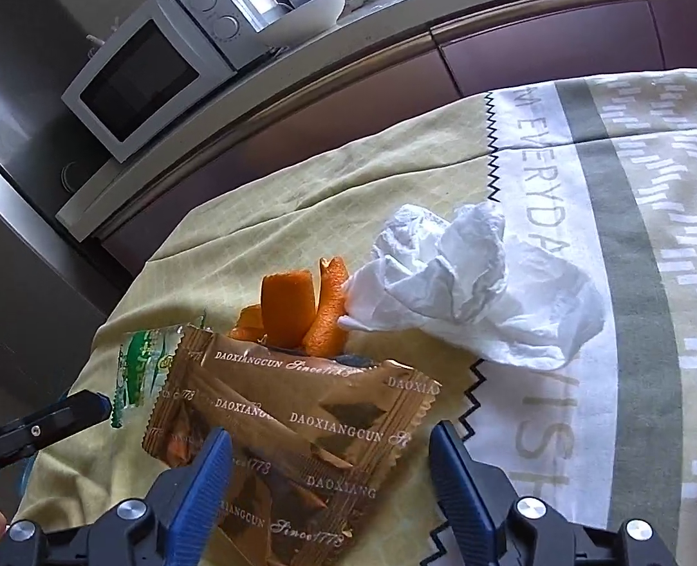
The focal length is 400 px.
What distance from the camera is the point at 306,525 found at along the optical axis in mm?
103

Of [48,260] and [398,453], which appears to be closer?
[398,453]

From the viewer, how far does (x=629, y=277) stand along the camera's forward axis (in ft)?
0.392

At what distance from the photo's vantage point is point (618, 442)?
0.087 meters

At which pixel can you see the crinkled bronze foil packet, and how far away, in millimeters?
[289, 444], 116 millimeters

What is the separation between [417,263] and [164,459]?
0.130m

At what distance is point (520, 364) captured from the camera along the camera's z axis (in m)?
0.110

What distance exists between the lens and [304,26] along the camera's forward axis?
21.59 inches

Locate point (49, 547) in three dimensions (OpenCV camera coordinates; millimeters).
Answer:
(-65, 55, 52)

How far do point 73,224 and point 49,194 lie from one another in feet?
0.336

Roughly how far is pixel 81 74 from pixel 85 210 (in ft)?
1.017

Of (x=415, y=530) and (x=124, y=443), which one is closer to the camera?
(x=415, y=530)

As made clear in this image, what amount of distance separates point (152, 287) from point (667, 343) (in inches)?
14.89

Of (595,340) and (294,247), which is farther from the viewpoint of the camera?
(294,247)

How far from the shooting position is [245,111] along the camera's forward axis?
0.508 meters

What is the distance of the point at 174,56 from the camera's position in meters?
0.610

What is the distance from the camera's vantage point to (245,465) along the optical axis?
11.8cm

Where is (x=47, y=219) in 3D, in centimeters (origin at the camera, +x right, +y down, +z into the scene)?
(-60.6, -15.5, 63.1)
